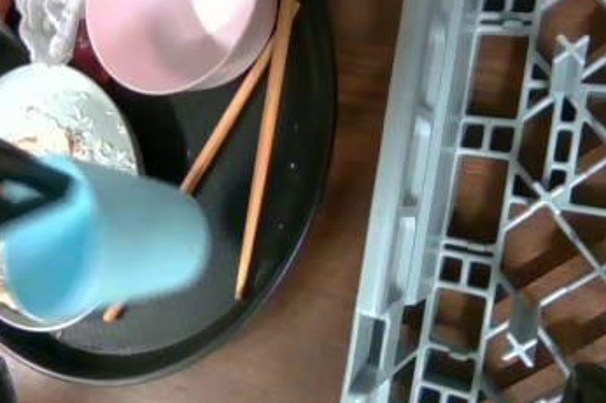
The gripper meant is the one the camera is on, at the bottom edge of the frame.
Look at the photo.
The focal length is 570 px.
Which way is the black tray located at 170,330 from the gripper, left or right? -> left
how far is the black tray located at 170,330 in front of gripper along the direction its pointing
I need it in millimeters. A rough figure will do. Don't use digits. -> two hundred twenty-three millimetres
